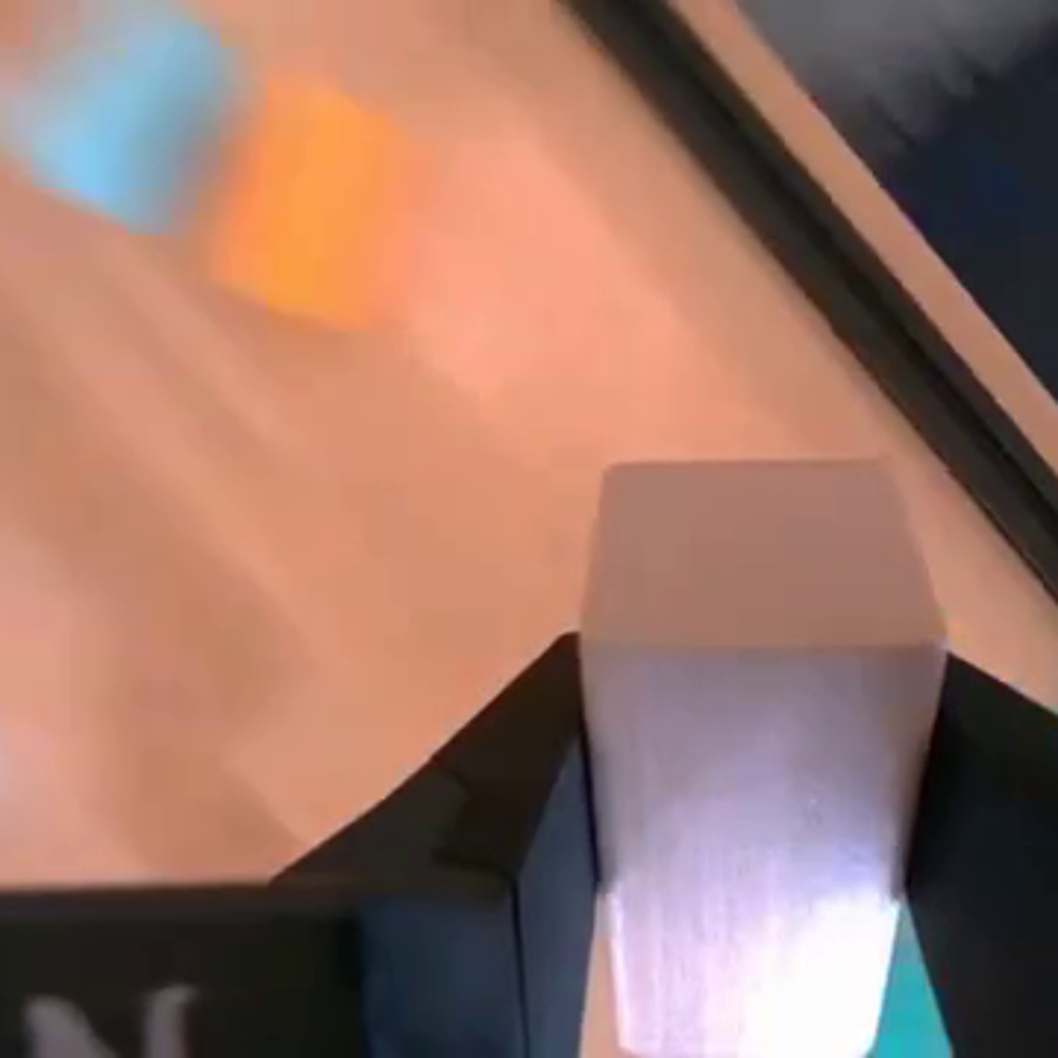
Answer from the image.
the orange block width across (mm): 56
